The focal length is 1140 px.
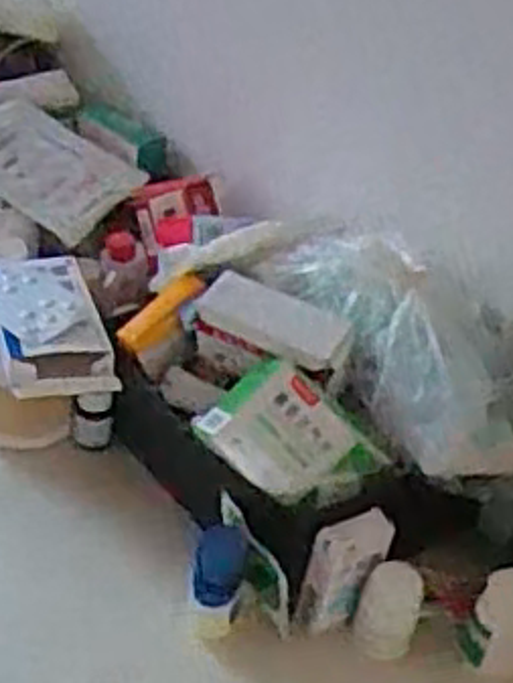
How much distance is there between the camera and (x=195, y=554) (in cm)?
73.4

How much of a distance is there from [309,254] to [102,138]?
0.31 m

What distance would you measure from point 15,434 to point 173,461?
0.13m

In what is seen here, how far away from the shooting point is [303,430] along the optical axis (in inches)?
28.21

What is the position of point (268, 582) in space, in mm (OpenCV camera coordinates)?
(8, 155, 727)

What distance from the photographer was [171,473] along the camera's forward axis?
2.672 ft

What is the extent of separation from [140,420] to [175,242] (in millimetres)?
175

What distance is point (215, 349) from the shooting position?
0.77 meters

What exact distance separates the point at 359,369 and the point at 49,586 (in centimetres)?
24.6

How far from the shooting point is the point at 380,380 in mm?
720

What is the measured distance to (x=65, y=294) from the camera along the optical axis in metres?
0.83

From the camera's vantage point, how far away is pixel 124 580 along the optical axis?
73.9 cm

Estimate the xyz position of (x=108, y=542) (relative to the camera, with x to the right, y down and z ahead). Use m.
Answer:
(-0.101, 0.137, 0.768)

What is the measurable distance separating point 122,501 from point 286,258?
206mm

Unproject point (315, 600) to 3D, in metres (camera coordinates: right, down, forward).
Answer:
(0.037, 0.165, 0.722)

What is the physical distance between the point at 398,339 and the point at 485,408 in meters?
0.07

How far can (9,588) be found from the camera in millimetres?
734

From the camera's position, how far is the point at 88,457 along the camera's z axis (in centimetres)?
84.8
